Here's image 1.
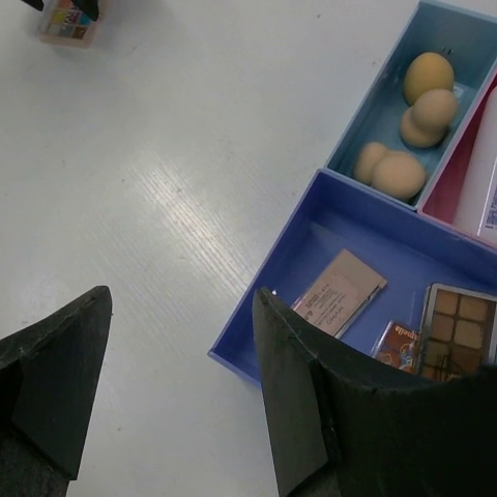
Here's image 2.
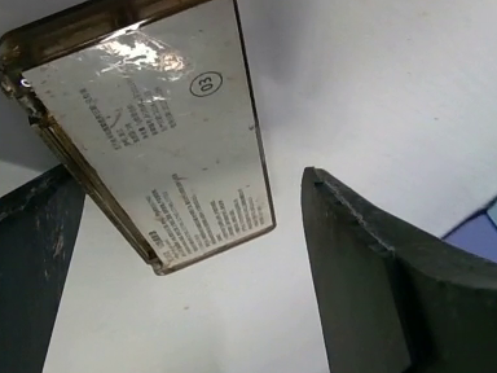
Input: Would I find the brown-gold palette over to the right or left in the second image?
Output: left
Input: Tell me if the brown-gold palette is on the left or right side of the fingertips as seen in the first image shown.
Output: right
